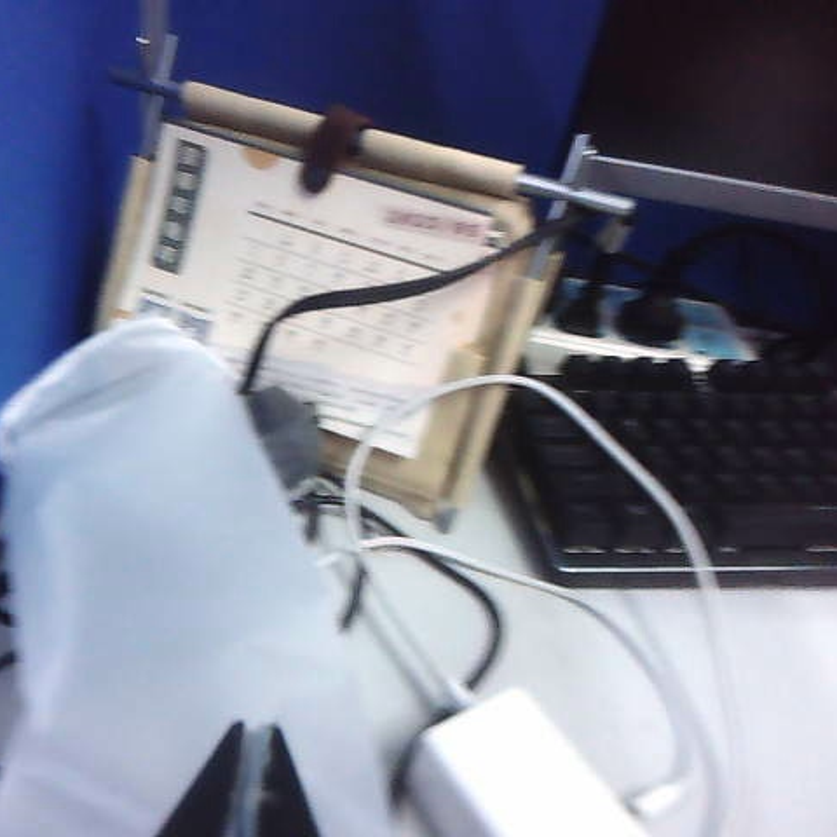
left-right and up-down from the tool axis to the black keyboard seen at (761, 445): Right: 220 mm, down: 124 mm.
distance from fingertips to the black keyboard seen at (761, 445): 376 mm.
